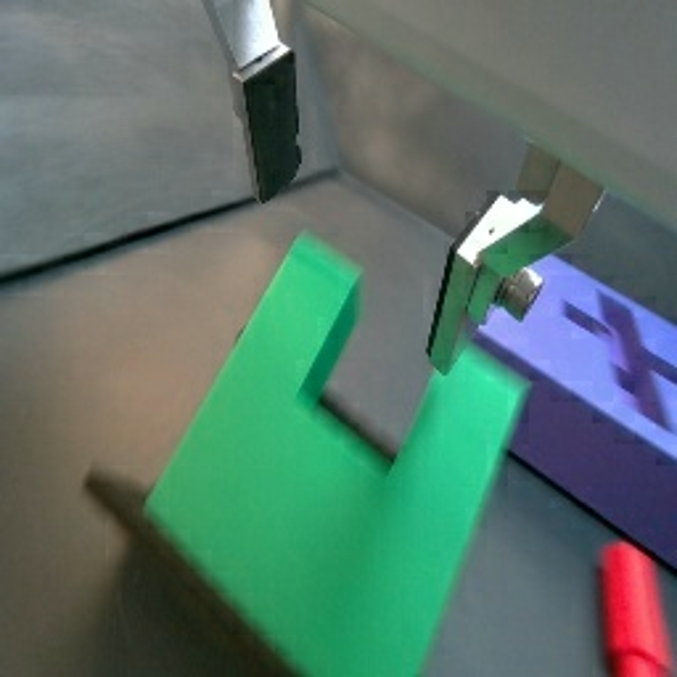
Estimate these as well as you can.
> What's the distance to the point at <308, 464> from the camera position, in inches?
About 5.8 inches
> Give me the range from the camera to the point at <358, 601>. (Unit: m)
About 0.133 meters
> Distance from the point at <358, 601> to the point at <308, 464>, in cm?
About 3.8 centimeters
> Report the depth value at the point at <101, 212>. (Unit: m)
About 0.292 meters
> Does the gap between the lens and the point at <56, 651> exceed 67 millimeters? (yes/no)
Yes
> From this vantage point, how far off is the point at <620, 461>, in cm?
About 25.2 centimeters
